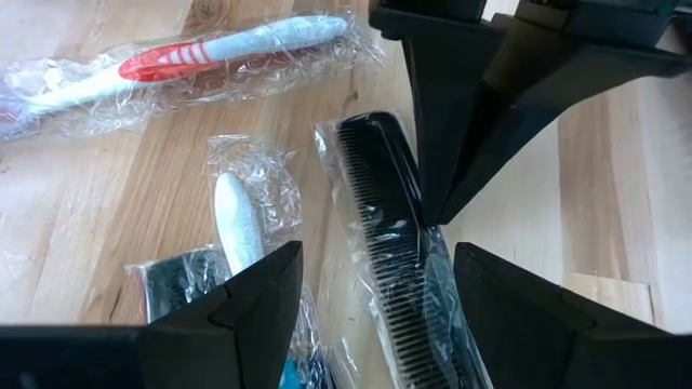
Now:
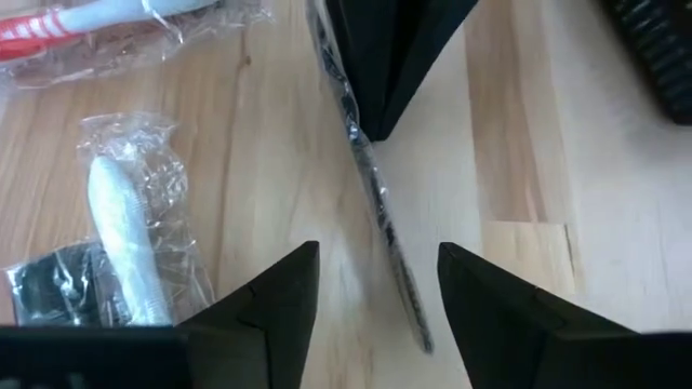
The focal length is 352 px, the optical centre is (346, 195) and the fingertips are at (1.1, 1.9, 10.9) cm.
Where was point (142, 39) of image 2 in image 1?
[268, 69]
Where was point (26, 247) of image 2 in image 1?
[155, 248]
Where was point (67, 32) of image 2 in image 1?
[209, 61]
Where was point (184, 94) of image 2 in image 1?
[297, 122]
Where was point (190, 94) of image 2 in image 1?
[304, 123]
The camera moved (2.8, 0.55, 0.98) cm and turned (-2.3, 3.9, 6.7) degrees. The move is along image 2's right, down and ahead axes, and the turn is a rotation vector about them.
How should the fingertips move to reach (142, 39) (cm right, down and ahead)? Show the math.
Match in image 1: (268, 69)
Lens distortion: small
Corrected for the turn = (268, 69) rotated by (2.3, -3.9, -6.7) degrees = (225, 62)
Shift in x = 225 - 142 = 83 px
Pixels from centre = 225 - 346 = -121 px
Depth = (focal length · move right - pixels from centre · move ahead) / shift = (352 · 2.8 - (-121) · 0.98) / 83 = (985.6 - (-118.58)) / 83 = 1104.18 / 83 = 13.3 cm
Right of the camera = (x - centre x) · depth / focal length = (142 - 346) · 13.3 / 352 = -7.7 cm
Down from the camera = (y - centre y) · depth / focal length = (39 - 195) · 13.3 / 352 = -5.9 cm
Offset = (right, down, depth) - fingertips = (-7.7, -5.9, 13.3) - (1.1, 1.9, 10.9) = (-8.8, -7.8, 2.4) cm
Between the fingers? no
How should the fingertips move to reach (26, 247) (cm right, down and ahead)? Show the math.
Match in image 1: (155, 248)
Lens distortion: small
Corrected for the turn = (155, 248) rotated by (2.3, -3.9, -6.7) degrees = (131, 259)
Shift in x = 131 - 26 = 105 px
Pixels from centre = 131 - 346 = -215 px
Depth = (focal length · move right - pixels from centre · move ahead) / shift = (352 · 2.8 - (-215) · 0.98) / 105 = (985.6 - (-210.7)) / 105 = 1196.3 / 105 = 11.4 cm
Right of the camera = (x - centre x) · depth / focal length = (26 - 346) · 11.4 / 352 = -10.4 cm
Down from the camera = (y - centre y) · depth / focal length = (247 - 195) · 11.4 / 352 = 1.7 cm
Offset = (right, down, depth) - fingertips = (-10.4, 1.7, 11.4) - (1.1, 1.9, 10.9) = (-11.5, -0.2, 0.5) cm
Between the fingers? no
